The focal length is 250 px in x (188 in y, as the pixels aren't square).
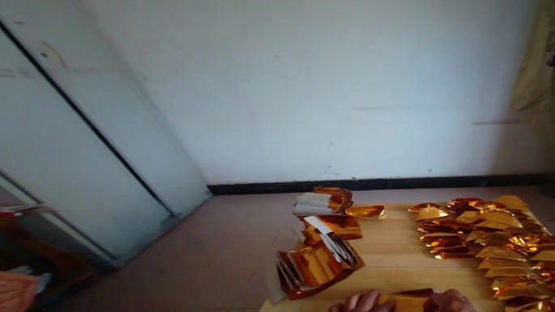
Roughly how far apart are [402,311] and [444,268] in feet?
0.441

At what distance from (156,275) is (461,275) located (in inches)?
63.16

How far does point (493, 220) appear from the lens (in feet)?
1.441

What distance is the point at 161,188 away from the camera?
6.117 ft

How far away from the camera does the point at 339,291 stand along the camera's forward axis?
16.36 inches

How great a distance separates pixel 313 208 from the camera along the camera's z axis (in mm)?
619

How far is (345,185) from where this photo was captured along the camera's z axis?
1807mm

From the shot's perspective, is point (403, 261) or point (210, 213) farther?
point (210, 213)

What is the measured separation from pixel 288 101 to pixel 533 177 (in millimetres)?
1689

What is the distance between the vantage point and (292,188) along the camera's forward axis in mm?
2084

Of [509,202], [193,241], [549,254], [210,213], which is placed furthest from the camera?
[210,213]

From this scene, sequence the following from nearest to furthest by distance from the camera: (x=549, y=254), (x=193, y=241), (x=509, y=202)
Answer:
(x=549, y=254), (x=509, y=202), (x=193, y=241)

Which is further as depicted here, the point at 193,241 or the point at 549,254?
the point at 193,241

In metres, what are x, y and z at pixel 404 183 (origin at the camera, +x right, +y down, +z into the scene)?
(0.881, 0.237, 1.688)

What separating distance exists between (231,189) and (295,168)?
608 millimetres

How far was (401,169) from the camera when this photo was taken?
1516 millimetres

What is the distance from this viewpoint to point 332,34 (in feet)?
4.780

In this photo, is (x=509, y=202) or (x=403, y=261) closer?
(x=403, y=261)

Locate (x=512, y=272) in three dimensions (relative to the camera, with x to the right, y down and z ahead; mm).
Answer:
(407, 275, 311)

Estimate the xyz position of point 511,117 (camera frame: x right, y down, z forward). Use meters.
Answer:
(1.250, -0.330, 1.145)

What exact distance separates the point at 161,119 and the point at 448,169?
1.742 meters

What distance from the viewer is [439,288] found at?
340 mm

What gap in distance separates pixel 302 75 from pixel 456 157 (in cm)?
108.4
